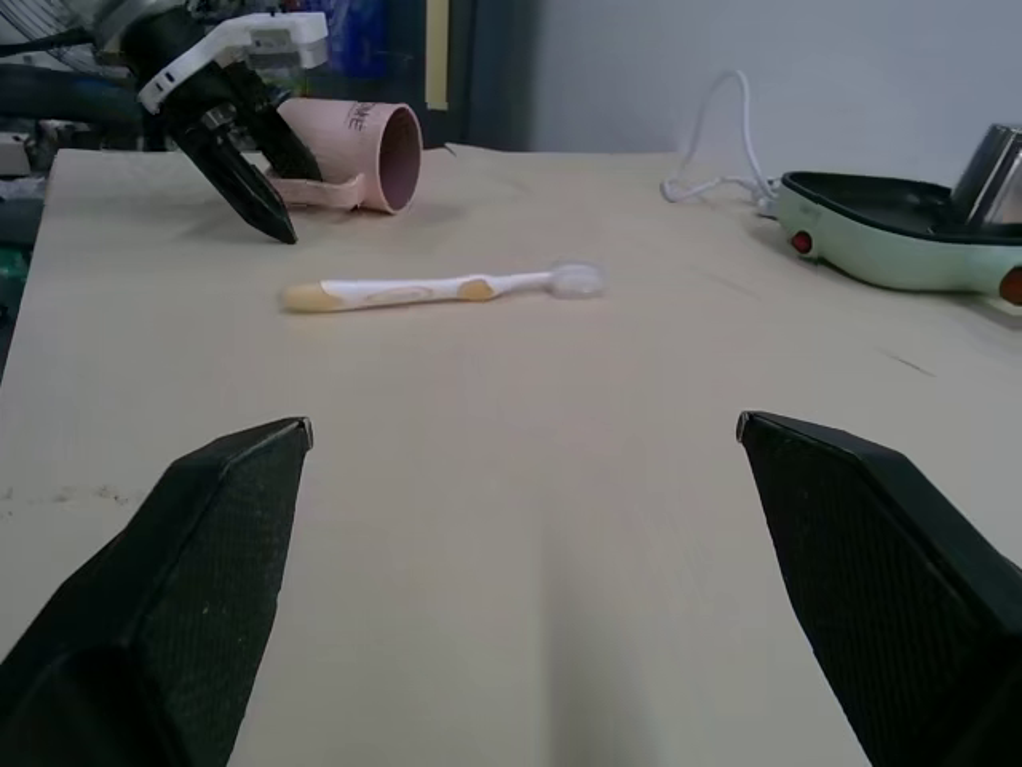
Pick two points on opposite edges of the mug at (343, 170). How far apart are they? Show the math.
Physical size ≈ 8.0 cm
Edge pixels: (341, 210), (349, 101)
Apparent size = √((349 - 341)² + (210 - 101)²) = 109 px
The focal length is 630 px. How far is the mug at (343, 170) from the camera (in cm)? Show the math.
Depth = focal length · physical size / apparent size = 630 · 8.0 / 109 = 46.2 cm
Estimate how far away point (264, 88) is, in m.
0.396
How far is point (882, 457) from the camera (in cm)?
7.4
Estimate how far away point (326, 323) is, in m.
0.306
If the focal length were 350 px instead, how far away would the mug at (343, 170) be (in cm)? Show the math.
Depth = focal length · physical size / apparent size = 350 · 8.0 / 109 = 25.7 cm
